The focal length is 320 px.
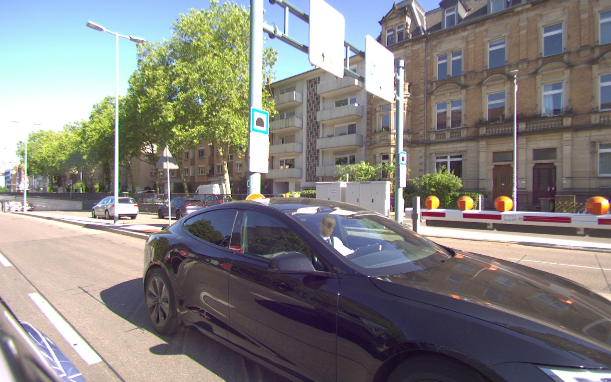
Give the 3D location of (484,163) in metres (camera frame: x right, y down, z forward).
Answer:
(13.49, -1.92, 23.31)

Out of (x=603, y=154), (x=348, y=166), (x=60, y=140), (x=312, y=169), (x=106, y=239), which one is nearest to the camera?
(x=106, y=239)

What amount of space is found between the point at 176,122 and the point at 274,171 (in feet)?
37.9

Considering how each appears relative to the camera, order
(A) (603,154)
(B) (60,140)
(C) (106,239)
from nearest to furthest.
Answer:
1. (C) (106,239)
2. (A) (603,154)
3. (B) (60,140)

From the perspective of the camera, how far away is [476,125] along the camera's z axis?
24.0m

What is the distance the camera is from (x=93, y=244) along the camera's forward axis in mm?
9055

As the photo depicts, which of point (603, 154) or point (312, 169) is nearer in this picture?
point (603, 154)

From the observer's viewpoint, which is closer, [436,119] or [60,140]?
[436,119]

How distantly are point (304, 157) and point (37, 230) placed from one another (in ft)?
83.0

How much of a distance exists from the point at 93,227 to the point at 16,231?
2.72m

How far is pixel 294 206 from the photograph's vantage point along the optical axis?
343 centimetres

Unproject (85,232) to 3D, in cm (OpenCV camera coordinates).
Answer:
(-829, 159, 1225)

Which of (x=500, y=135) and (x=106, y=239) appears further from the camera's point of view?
(x=500, y=135)

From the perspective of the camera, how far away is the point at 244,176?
4027cm

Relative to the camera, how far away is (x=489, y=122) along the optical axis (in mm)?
23096

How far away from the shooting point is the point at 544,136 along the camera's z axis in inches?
835

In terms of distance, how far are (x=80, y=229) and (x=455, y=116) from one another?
25.9 m

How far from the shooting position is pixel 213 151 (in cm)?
4974

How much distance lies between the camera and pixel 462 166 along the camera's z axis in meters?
28.8

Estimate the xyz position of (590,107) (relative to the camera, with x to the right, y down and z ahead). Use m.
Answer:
(18.04, -4.97, 19.75)

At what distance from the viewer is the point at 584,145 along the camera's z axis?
65.4ft

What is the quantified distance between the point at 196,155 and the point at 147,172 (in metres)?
23.5

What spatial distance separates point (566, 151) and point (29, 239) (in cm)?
2800
